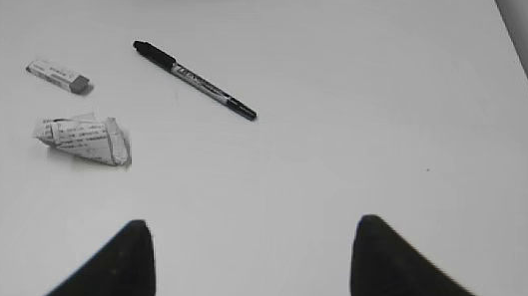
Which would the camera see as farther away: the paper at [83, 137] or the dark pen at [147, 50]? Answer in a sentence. Of the paper at [83, 137] and the dark pen at [147, 50], the one sitting further away is the dark pen.
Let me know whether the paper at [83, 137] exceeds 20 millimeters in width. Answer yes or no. Yes
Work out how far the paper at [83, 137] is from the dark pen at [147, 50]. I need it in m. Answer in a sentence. Measured in 3D, the distance from the paper at [83, 137] to the dark pen at [147, 50] is 0.119 meters.
